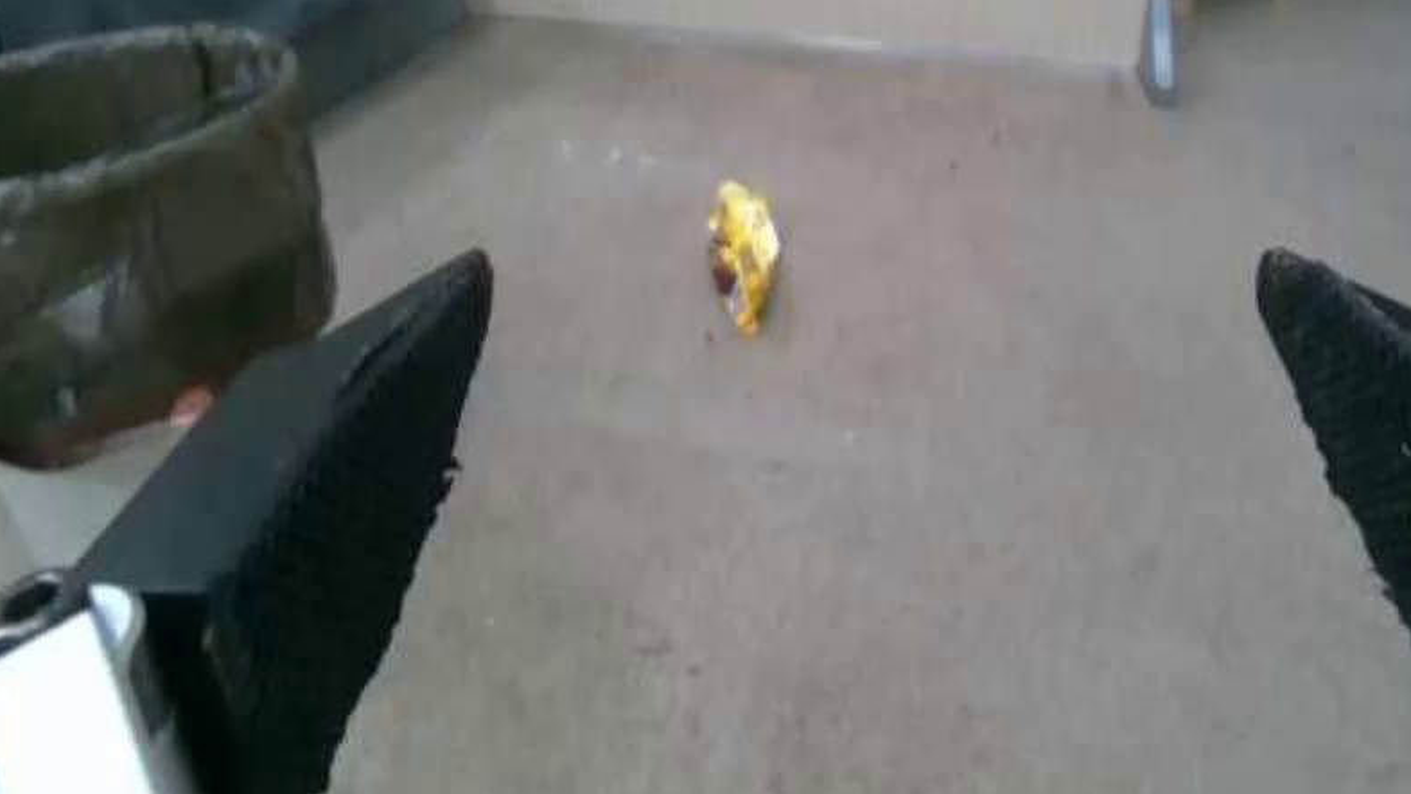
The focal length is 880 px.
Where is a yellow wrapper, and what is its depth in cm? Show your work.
Location: (745, 255)
Edges: (709, 257), (781, 257)
Apparent size = 781 − 709 = 72 px
Actual size ≈ 7.8 cm
Depth = focal length × actual size ÷ apparent size = 880 × 7.8 ÷ 72 = 95.3 cm
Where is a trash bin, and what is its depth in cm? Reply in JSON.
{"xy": [106, 234], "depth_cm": 49.4}
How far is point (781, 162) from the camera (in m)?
1.18
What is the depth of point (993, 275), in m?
0.95
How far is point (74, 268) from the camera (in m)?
0.49
